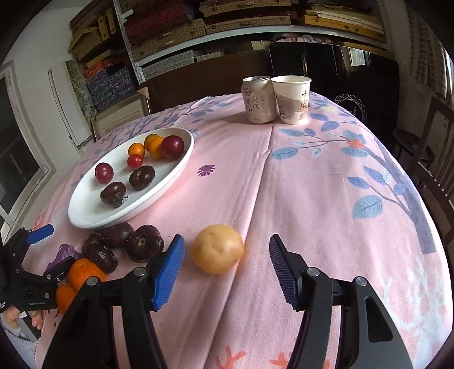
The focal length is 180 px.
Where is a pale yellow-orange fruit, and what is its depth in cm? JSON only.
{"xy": [218, 249], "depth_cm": 11.8}
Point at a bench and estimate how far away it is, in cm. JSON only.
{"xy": [327, 198], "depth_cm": 15.9}
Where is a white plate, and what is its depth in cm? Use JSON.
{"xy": [84, 215], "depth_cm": 21.4}
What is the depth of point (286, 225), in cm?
15.4
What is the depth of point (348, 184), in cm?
16.0
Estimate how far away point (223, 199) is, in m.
0.20
